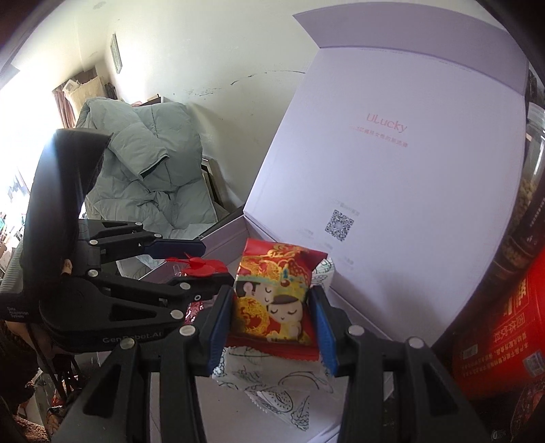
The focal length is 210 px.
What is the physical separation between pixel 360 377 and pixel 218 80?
633 millimetres

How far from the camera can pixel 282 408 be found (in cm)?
11.5

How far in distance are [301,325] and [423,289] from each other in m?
0.085

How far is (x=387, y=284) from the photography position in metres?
0.126

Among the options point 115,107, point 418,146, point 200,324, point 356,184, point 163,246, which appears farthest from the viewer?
point 115,107

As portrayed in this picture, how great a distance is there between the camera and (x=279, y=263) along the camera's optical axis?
114 millimetres

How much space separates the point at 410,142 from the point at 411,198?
0.041m

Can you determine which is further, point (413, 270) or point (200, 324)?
point (413, 270)

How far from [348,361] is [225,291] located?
0.073 meters

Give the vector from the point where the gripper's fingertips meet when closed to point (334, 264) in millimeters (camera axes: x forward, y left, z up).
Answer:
(27, -48, 15)

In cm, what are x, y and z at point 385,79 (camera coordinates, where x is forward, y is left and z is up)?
(11.9, -9.7, 13.2)

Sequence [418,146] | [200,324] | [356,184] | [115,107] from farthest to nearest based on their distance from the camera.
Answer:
[115,107]
[356,184]
[418,146]
[200,324]

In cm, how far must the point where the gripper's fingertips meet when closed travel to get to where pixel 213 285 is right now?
4.6

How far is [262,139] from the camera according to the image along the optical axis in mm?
482

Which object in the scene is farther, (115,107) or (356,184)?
(115,107)

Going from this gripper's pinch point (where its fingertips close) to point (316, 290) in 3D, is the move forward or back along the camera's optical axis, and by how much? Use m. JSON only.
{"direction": "back", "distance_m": 0.020}

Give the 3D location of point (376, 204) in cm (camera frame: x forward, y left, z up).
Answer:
(13.3, -7.5, 2.2)

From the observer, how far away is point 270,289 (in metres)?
0.107

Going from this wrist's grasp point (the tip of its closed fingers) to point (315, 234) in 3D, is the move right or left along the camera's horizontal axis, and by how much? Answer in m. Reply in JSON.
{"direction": "right", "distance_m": 0.036}

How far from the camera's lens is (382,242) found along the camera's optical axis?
0.427ft

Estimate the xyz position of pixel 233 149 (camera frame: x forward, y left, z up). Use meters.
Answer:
(0.603, 0.115, 0.267)

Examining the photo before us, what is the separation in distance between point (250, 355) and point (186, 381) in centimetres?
5.8

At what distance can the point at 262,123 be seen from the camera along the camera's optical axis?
17.54 inches

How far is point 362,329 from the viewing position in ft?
0.246

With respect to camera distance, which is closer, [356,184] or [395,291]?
[395,291]

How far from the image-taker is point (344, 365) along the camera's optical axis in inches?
2.44

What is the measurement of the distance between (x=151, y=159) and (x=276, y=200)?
0.538m
